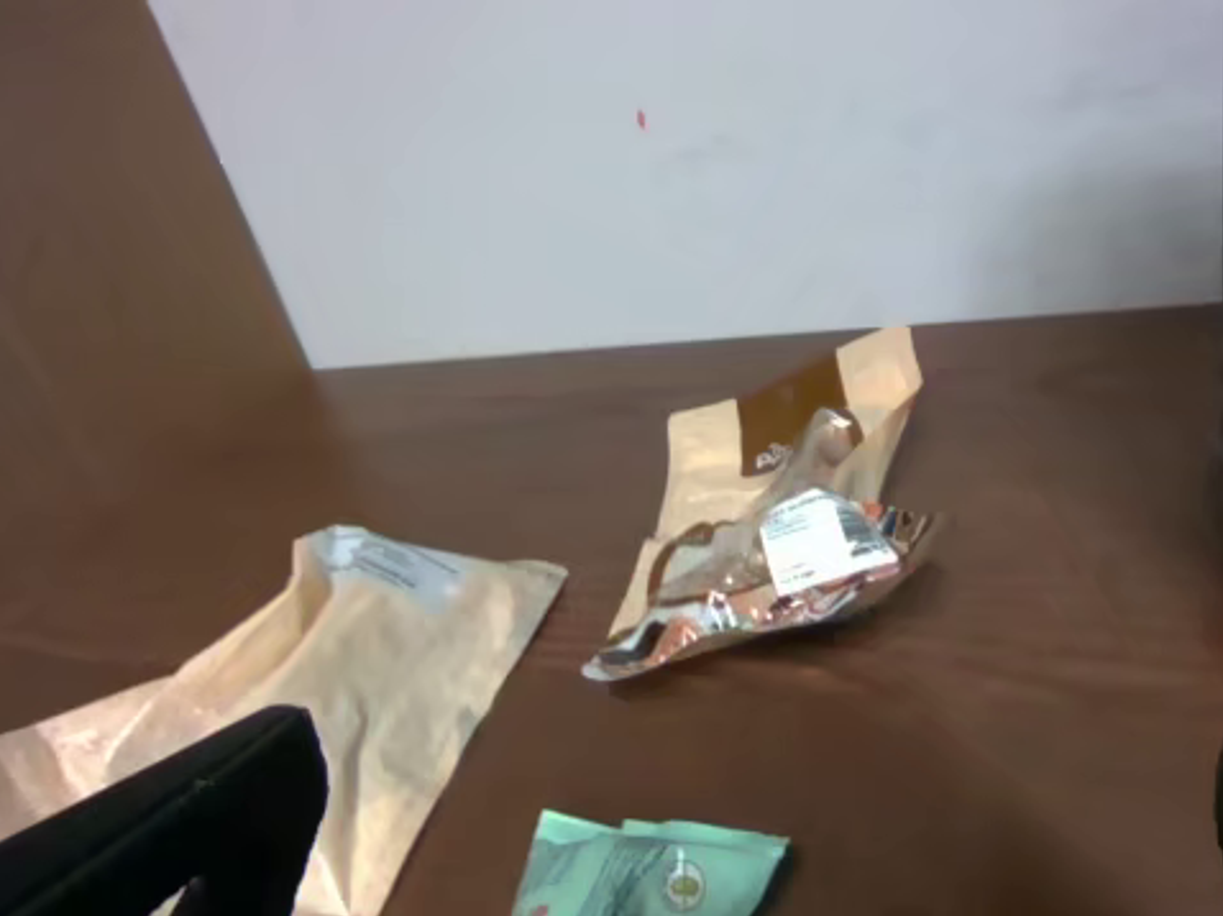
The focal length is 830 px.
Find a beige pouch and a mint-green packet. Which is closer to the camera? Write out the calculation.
Beige pouch: at (385, 643), depth ≈ 34.8 cm
Mint-green packet: at (640, 871), depth ≈ 23.2 cm
Depths: 23.2 < 34.8
Closer to the camera: mint-green packet
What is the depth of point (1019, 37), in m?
0.506
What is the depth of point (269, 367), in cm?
69.8
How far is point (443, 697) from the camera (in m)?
0.349
